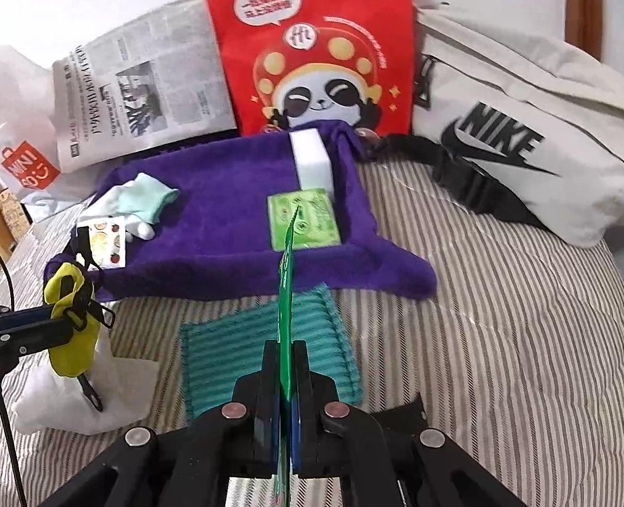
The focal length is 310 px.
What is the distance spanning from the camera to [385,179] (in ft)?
1.102

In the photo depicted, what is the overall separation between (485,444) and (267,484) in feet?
0.470

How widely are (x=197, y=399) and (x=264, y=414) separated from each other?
0.129 m

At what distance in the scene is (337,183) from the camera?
314 millimetres

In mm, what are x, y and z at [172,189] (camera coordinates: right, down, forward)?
(-162, -77, 328)

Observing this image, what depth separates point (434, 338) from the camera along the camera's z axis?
206mm

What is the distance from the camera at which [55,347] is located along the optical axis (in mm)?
140

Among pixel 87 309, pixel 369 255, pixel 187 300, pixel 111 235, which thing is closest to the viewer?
pixel 87 309

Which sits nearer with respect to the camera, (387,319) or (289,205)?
(387,319)

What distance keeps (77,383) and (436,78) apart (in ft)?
1.553

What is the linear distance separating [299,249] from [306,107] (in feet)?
0.698

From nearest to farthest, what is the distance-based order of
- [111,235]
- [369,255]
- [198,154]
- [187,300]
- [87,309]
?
[87,309], [369,255], [187,300], [111,235], [198,154]

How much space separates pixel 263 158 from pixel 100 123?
252mm

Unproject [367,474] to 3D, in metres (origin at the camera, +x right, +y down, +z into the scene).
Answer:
(0.013, 0.047, 0.052)

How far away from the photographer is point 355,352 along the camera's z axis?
205 millimetres

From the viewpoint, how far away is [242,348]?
0.196 meters

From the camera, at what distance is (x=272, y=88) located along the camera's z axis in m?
0.333

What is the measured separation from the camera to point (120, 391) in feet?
0.630

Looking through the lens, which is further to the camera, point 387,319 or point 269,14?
point 269,14

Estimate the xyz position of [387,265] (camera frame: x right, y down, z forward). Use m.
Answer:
(0.056, 0.008, 0.222)

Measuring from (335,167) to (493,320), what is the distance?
0.736ft

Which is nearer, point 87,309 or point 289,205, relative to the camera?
point 87,309

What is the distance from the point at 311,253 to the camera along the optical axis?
0.223 meters
